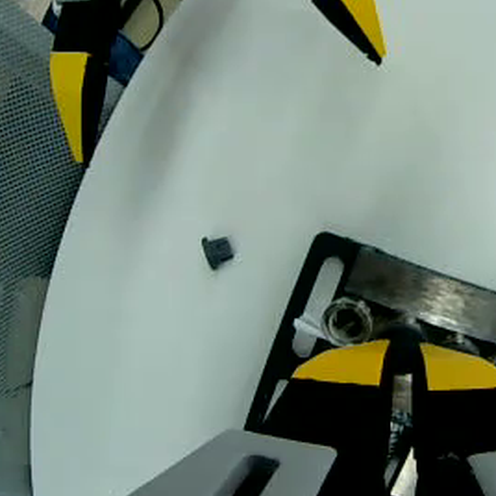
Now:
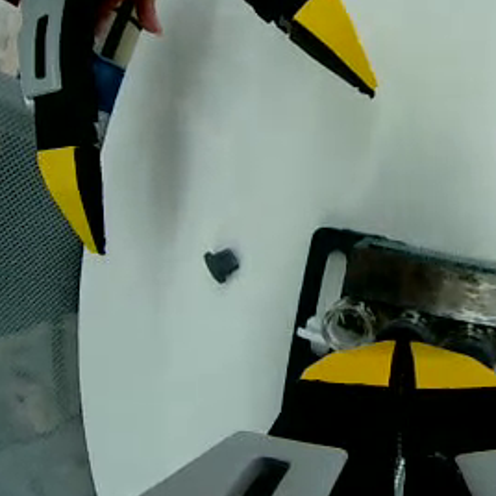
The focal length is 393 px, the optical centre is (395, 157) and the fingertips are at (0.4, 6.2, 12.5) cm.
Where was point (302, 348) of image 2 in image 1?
[284, 348]
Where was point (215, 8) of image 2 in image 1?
[237, 0]
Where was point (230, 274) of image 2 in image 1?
[223, 262]
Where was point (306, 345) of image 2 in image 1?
[288, 345]
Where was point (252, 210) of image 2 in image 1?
[249, 201]
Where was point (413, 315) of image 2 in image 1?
[410, 319]
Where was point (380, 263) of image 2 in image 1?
[380, 267]
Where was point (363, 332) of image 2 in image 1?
[360, 330]
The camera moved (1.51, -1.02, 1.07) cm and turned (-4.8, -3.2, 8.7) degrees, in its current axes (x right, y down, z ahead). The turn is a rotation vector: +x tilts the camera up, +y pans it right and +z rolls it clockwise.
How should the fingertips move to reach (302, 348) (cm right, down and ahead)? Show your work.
In image 1: (284, 348)
Lens distortion: noticeable, but triangulation still works here
Without the rotation = (284, 348) rotated by (4.8, 3.2, -8.7) degrees = (337, 319)
Parallax in x = 337 - 302 = 35 px
Pixels from centre = 337 - 395 = -58 px
Depth = (focal length * move right - pixels from centre * move ahead) / parallax = (393 * 1.51 - (-58) * 1.07) / 35 = (593.43 - (-62.06)) / 35 = 655.49 / 35 = 18.7 cm
Right of the camera ≈ -5.0 cm
Down from the camera ≈ 10.2 cm
From the fingertips = (right, down, depth) - fingertips = (-5.0, 10.2, 18.7) - (0.4, 6.2, 12.5) = (-5.4, 4.0, 6.2) cm
If I closed now, would that point be between the fingertips? no
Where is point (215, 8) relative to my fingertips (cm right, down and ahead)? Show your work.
In image 1: (237, 0)
Lens distortion: too large to triangulate
Depth by eye ≈ 23.7 cm
Right of the camera ≈ -12.5 cm
Down from the camera ≈ -10.3 cm
From the fingertips = (right, down, depth) - fingertips = (-12.5, -10.3, 23.7) - (0.4, 6.2, 12.5) = (-12.9, -16.5, 11.2) cm
If I closed now, would that point be between the fingertips? no
